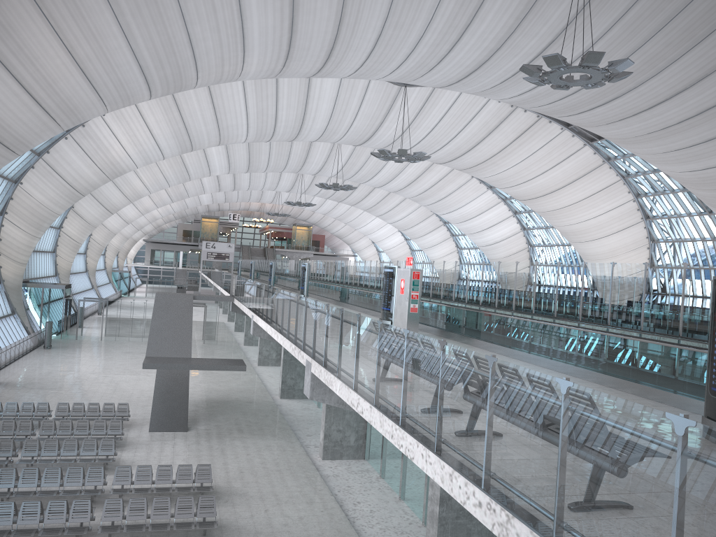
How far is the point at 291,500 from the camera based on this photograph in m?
17.6

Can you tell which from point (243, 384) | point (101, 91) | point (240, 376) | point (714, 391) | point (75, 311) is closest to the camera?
point (714, 391)

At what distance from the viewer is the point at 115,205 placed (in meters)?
60.4

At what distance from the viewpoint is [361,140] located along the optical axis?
49096mm

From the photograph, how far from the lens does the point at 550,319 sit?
14.5 metres

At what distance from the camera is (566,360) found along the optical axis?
11772 mm

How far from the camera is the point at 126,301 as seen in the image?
5016 centimetres

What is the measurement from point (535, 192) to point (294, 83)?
22997 millimetres

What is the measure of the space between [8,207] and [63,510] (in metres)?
30.4

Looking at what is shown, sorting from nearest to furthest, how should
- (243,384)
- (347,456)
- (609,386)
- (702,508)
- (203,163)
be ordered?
(702,508), (609,386), (347,456), (243,384), (203,163)

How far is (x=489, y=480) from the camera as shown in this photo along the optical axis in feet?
15.7

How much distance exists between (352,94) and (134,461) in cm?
2939

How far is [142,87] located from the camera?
26658 millimetres

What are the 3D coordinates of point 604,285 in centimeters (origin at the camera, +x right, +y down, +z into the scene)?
(523, 36, 1317)

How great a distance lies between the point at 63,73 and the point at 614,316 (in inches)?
836

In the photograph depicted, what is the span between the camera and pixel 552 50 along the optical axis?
2863cm

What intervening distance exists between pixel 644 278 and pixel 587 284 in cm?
178

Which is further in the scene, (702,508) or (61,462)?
(61,462)

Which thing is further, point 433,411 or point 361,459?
point 361,459

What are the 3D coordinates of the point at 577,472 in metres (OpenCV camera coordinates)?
(1.33, 1.23, 3.75)

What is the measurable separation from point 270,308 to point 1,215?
30.1 meters

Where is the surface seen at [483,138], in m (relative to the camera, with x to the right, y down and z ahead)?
(9.47, -9.79, 46.81)

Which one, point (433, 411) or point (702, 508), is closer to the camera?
point (702, 508)
